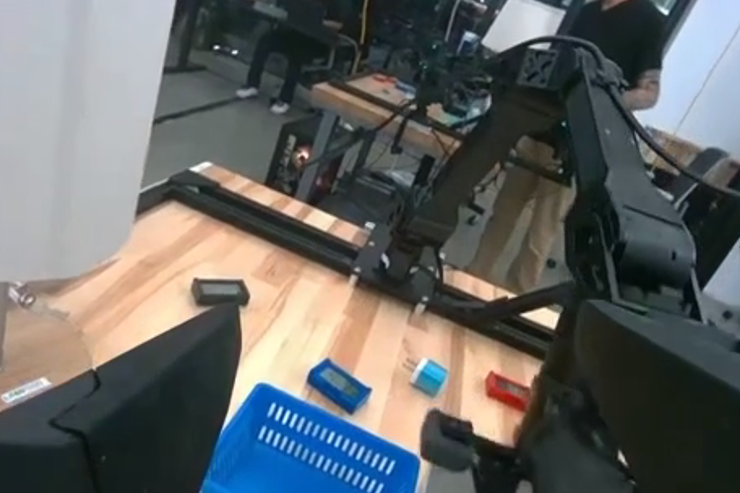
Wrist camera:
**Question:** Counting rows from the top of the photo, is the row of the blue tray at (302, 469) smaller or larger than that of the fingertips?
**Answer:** larger

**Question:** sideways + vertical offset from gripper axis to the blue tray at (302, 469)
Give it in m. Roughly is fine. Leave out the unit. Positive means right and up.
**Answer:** (-0.07, -0.29)

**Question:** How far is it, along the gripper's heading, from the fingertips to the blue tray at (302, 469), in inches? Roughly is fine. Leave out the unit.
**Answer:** 10

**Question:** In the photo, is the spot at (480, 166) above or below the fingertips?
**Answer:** above

